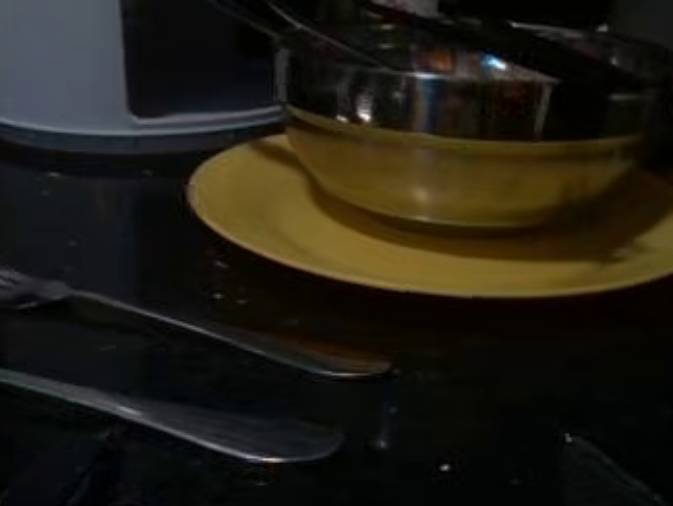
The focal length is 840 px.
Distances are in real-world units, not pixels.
> How far is the point at (50, 75) away from the point at (669, 239)?
33.3 cm.
> Tell me the distance from the viewpoint to the point at (50, 75).
47.1 cm.
> Judging by depth only, is the point at (342, 332) nearer to the viewer than the point at (669, 239)?
Yes.
